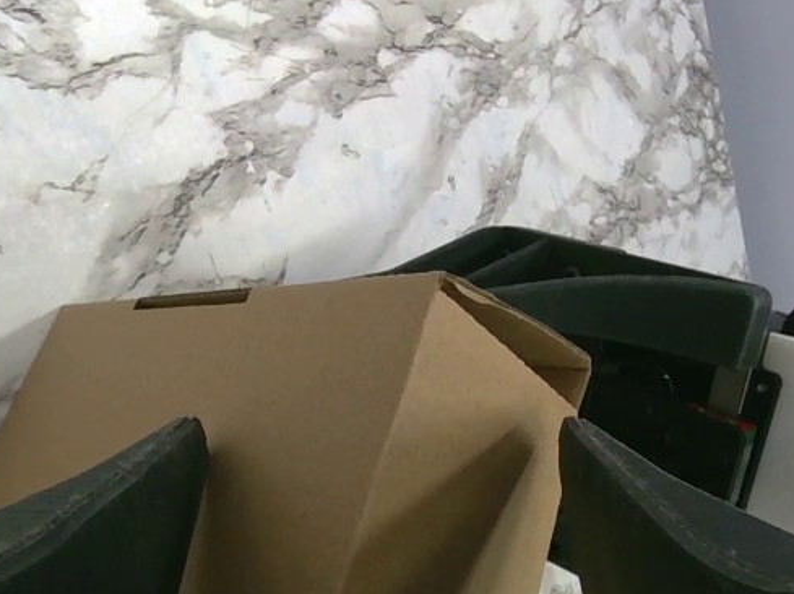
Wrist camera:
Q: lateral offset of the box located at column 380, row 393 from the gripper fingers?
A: 1mm to the right.
